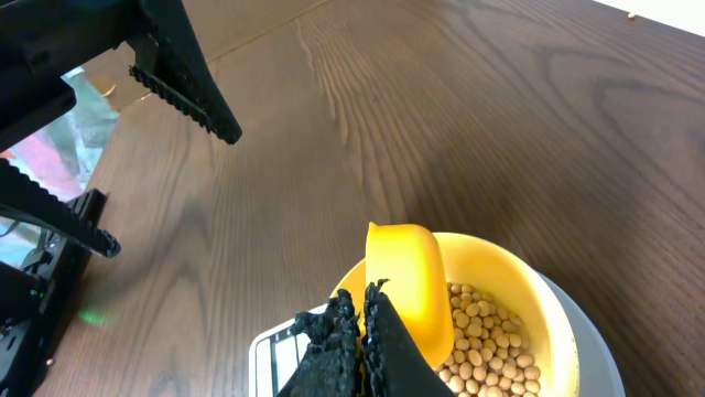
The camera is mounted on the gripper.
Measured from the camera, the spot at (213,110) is 19 centimetres away.
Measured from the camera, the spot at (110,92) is 81 centimetres away.
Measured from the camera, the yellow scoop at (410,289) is 14 centimetres away.
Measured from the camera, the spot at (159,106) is 75 centimetres away.
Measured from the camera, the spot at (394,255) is 15 centimetres away.
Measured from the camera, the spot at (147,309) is 37 centimetres away.
